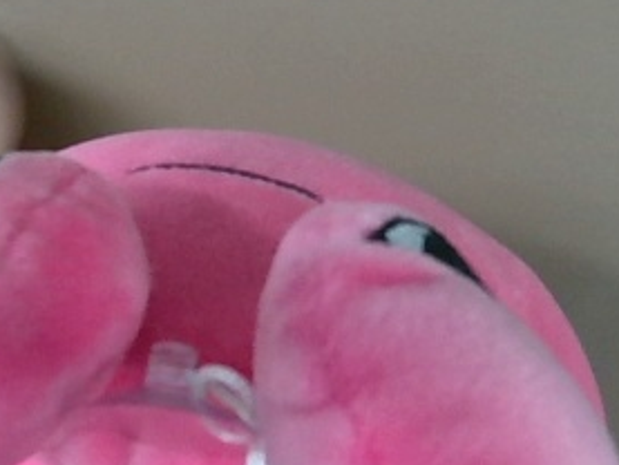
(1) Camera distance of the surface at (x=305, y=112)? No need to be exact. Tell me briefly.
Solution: About 0.43 metres from the camera.
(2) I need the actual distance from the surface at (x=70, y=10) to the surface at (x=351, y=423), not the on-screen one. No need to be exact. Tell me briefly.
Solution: About 0.39 metres apart.
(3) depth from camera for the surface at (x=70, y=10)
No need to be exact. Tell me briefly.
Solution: Roughly 0.43 metres from the viewpoint.
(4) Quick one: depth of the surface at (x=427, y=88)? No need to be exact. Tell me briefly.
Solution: It's about 0.42 metres away.
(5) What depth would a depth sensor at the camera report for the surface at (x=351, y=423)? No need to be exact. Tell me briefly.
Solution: 0.08 metres or so.
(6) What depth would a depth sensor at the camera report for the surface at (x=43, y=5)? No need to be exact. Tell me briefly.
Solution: It's 0.43 metres away.
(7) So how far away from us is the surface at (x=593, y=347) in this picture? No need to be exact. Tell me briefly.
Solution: The camera is 0.45 metres from the surface at (x=593, y=347).
